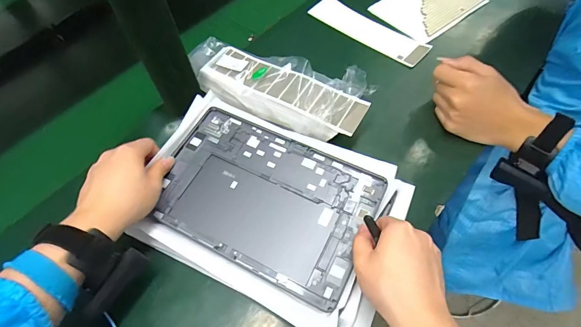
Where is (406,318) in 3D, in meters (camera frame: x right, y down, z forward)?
(0.096, 0.129, 0.287)

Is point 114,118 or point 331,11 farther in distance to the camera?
point 331,11

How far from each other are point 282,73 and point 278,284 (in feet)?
0.882

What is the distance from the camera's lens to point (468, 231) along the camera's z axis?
0.564 meters

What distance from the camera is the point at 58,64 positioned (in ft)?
2.151

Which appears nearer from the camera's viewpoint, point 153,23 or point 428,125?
point 153,23

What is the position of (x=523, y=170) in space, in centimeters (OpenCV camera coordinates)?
(29.9, 0.9, 44.4)

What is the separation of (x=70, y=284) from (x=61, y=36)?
1.744ft

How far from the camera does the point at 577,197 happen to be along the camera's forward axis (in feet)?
1.254

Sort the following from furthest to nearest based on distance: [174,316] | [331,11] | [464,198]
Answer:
[331,11] → [464,198] → [174,316]

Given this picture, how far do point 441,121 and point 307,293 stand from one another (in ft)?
0.942

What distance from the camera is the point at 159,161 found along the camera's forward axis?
1.360ft

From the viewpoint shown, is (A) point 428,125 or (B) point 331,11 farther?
(B) point 331,11

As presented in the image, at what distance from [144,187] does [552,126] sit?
468mm

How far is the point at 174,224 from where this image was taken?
1.287 ft

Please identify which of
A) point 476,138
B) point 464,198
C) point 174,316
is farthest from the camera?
point 464,198

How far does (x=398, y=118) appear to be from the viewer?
49.1 cm

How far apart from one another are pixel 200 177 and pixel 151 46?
0.540 feet

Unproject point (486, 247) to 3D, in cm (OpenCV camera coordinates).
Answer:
(32.8, 14.0, 57.8)

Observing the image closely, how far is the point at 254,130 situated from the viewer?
1.498ft

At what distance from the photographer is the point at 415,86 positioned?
514 mm

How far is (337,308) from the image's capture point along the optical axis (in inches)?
13.58

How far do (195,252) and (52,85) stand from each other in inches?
20.17
